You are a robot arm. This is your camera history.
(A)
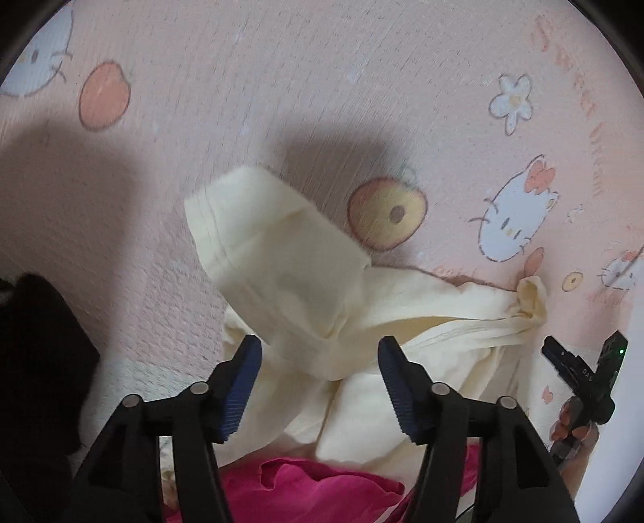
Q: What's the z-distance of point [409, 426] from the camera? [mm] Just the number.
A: 63
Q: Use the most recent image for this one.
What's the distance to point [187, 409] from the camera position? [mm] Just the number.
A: 57
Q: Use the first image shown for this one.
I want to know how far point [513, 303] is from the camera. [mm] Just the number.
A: 211
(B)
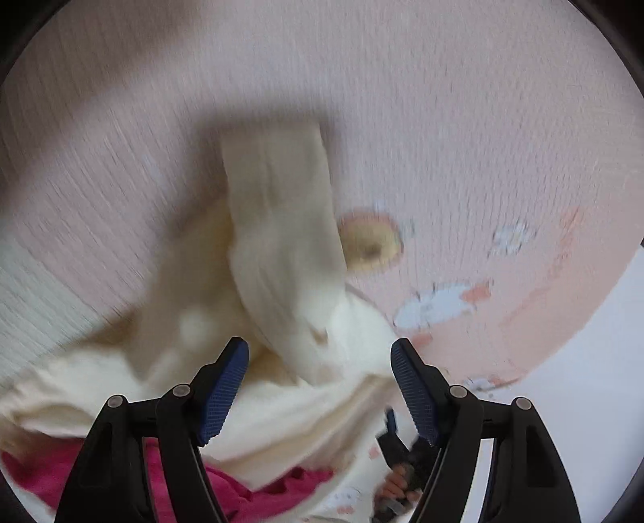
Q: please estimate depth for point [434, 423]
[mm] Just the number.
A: 62
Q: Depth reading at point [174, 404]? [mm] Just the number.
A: 58
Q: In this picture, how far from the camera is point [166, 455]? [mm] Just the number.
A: 39
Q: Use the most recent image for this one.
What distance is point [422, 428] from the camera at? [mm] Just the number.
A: 69
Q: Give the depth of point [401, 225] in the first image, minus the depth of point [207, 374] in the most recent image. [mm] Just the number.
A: 89
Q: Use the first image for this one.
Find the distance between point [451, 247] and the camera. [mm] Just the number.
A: 181
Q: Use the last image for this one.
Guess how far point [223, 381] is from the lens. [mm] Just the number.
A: 79
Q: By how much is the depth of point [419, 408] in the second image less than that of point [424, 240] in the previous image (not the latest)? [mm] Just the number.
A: 100
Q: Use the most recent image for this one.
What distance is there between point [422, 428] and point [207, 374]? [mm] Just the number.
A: 79
